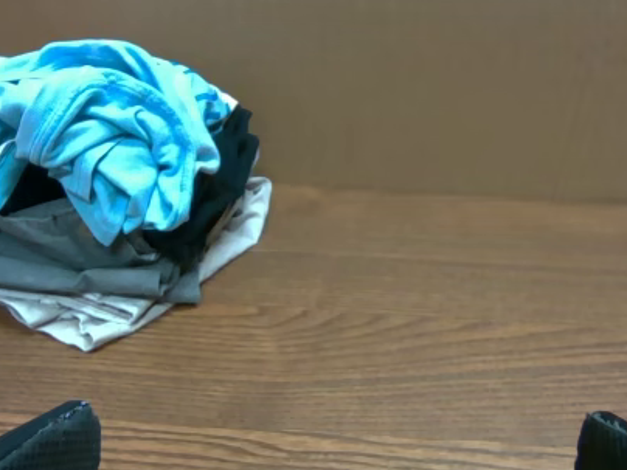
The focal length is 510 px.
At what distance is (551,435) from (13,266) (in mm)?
378

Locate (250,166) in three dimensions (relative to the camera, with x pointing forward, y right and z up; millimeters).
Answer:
(476, -58, 63)

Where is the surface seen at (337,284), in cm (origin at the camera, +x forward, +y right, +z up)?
(43.8, 2.1, -4.3)

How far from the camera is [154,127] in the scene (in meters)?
0.349

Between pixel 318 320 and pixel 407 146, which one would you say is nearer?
pixel 318 320

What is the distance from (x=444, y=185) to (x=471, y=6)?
7.82 inches

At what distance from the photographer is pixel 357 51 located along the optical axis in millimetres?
541

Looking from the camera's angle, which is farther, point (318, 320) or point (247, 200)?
point (247, 200)

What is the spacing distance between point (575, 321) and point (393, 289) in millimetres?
149

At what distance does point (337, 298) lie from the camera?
0.419 metres

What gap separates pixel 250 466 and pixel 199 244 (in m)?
0.184

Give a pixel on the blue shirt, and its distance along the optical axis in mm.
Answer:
(76, 127), 332 mm

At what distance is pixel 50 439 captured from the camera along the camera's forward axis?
0.267 feet

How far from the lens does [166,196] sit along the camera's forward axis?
1.157ft

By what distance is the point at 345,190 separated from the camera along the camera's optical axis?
618 millimetres

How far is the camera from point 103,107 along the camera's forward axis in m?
0.337

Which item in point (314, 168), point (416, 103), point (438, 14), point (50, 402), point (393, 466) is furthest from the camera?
point (314, 168)

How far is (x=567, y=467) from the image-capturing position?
0.901 ft
